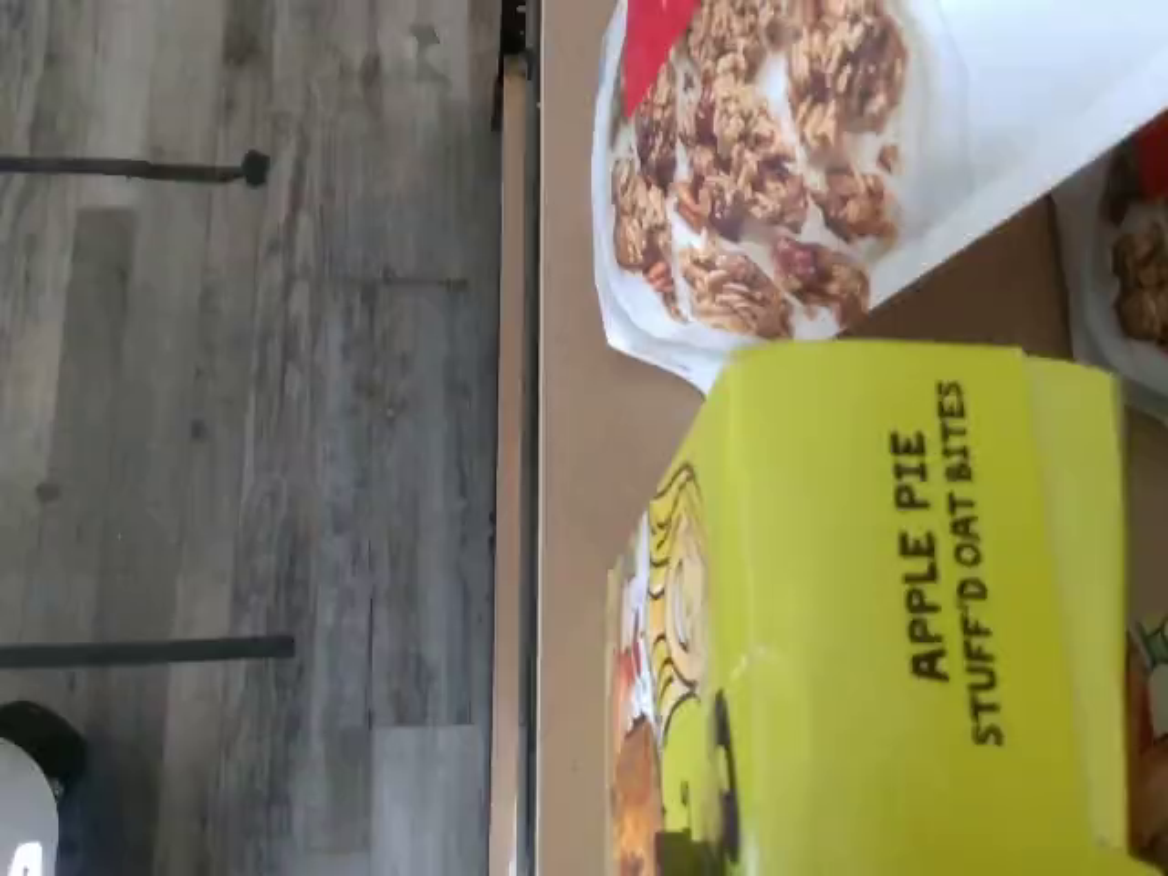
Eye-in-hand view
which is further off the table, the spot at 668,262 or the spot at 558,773 the spot at 668,262
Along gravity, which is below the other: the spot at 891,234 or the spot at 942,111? the spot at 891,234
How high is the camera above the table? approximately 27.2 centimetres
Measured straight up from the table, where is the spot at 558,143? approximately 0.0 centimetres
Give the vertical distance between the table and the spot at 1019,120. approximately 14.1 centimetres
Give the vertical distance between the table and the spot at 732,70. approximately 9.6 centimetres
